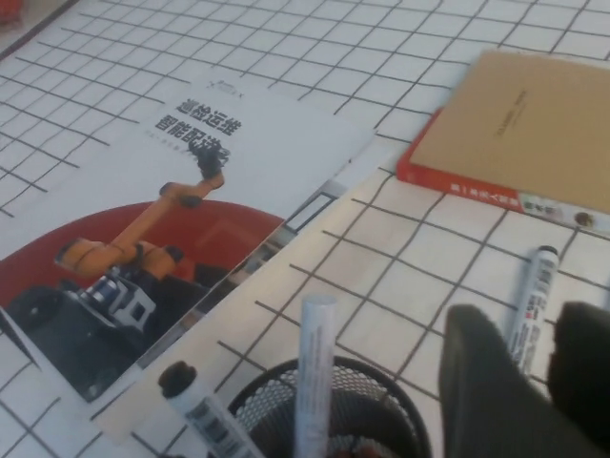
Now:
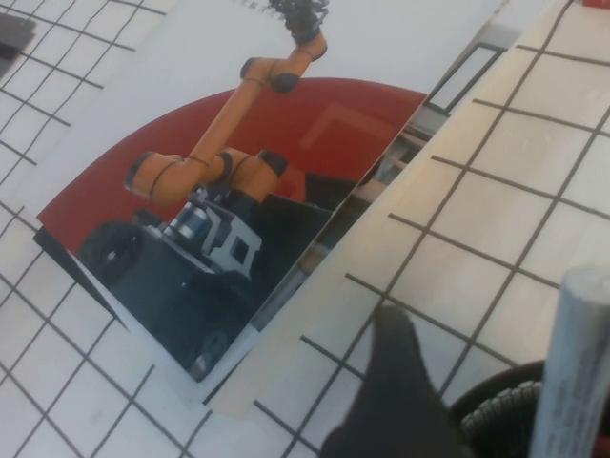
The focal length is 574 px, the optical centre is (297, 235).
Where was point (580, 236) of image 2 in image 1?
[375, 322]
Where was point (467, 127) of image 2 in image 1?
[315, 247]
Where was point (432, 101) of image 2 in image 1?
[287, 224]
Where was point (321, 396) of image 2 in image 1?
[183, 428]
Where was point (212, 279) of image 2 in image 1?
[112, 330]
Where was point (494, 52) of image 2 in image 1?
[329, 199]
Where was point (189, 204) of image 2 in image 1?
[104, 277]
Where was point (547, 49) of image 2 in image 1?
[373, 204]
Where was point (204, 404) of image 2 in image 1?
[91, 420]
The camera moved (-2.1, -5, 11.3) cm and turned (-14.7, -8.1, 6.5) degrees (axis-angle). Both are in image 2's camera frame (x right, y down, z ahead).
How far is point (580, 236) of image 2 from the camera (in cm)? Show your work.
In image 1: (375, 322)
Lens distortion: small
Without the rotation = (375, 322) rotated by (14.7, 8.1, -6.5) degrees = (461, 160)
Shift in x = 461 − 580 = -119 px
Pixels from centre = 461 − 297 = 164 px
Depth = (focal length × move right − pixels from centre × move ahead) / shift = (574 × (-2.1) − 164 × 11.3) / (-119) = (-1205.4 − 1853.2) / (-119) = -3058.6 / (-119) = 25.7 cm
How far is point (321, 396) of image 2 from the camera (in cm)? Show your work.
In image 1: (183, 428)
Lens distortion: small
Without the rotation = (183, 428) rotated by (14.7, 8.1, -6.5) degrees = (282, 279)
Shift in y = 279 − 396 = -117 px
Pixels from centre = 279 − 235 = 44 px
Depth = (focal length × move down − pixels from centre × move ahead) / shift = (574 × (-5) − 44 × 11.3) / (-117) = (-2870 − 497.2) / (-117) = -3367.2 / (-117) = 28.8 cm
